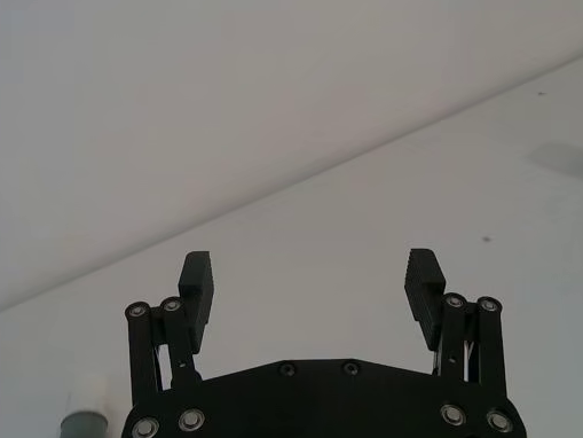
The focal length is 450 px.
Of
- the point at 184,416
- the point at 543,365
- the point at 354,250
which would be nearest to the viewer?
the point at 184,416

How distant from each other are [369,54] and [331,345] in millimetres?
262

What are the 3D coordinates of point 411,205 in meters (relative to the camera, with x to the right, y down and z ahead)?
(0.107, -0.012, 0.402)

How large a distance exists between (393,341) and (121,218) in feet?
0.816

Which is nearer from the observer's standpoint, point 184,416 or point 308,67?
point 184,416

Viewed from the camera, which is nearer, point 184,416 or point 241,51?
point 184,416

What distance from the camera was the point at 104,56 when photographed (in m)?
0.312

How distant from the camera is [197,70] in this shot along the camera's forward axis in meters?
0.347

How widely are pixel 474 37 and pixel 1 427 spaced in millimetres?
537

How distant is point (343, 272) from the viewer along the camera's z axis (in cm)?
36.1

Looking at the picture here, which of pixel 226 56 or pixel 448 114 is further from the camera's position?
pixel 448 114

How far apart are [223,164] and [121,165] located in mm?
89

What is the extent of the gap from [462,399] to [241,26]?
1.029 feet

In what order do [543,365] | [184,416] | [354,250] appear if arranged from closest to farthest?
[184,416], [543,365], [354,250]

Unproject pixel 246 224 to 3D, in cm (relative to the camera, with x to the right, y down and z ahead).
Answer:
(-4.2, 0.5, 42.7)

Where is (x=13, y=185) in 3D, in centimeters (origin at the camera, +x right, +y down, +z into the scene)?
(-20.8, -2.5, 33.4)

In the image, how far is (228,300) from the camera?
36.2 cm

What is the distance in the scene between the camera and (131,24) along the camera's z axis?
1.010 ft

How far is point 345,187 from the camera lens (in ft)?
1.437

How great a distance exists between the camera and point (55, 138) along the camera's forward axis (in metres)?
0.329

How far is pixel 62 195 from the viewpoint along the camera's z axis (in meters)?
0.357

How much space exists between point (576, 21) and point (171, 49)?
19.00 inches

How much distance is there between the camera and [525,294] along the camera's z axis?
1.034 feet
